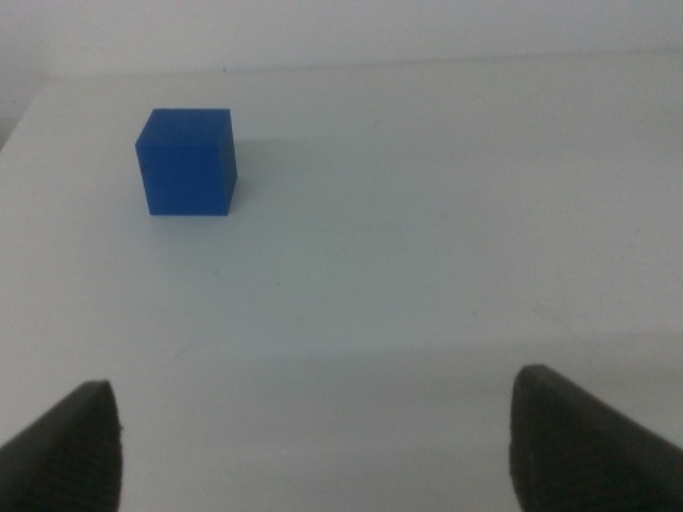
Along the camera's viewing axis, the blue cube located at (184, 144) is 363 millimeters out.
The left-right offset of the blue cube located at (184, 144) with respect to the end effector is 69 millimeters to the left.
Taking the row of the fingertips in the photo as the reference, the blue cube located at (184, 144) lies above it.
